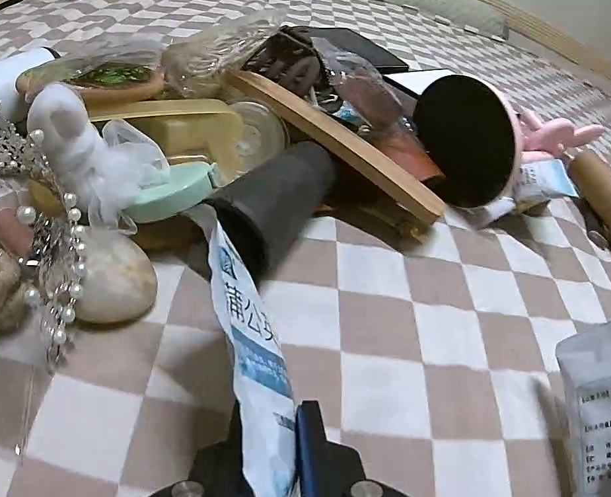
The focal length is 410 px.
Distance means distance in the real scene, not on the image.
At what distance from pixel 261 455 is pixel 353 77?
23.9 centimetres

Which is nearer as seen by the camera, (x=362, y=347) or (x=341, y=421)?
(x=341, y=421)

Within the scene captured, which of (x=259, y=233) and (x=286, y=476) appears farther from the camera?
(x=259, y=233)

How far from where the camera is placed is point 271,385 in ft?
0.340

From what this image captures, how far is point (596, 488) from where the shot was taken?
122 millimetres

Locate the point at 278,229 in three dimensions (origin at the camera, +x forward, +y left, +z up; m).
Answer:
(0.188, 0.012, 0.009)

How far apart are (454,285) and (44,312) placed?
8.11 inches

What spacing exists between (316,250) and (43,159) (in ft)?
0.487

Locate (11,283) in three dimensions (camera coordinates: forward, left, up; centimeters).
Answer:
(13.1, 11.6, -1.0)

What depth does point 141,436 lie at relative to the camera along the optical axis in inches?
5.05

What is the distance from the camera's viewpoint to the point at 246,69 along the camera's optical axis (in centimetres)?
28.7

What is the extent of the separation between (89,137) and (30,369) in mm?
108

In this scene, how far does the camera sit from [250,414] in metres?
0.086

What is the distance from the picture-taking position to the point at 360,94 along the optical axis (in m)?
0.256

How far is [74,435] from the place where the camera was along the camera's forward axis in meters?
0.120

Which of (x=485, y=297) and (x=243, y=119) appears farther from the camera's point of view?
(x=243, y=119)

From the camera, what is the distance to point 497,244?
0.261m

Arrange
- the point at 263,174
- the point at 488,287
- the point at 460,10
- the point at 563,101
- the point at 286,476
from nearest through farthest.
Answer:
the point at 286,476
the point at 263,174
the point at 488,287
the point at 563,101
the point at 460,10

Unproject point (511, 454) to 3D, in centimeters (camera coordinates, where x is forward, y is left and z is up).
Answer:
(14.8, -9.5, -8.7)

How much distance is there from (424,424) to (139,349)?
12.6 centimetres

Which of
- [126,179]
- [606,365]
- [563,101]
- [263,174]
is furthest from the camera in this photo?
[563,101]

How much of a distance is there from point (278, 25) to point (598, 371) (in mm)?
269

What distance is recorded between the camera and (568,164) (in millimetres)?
338
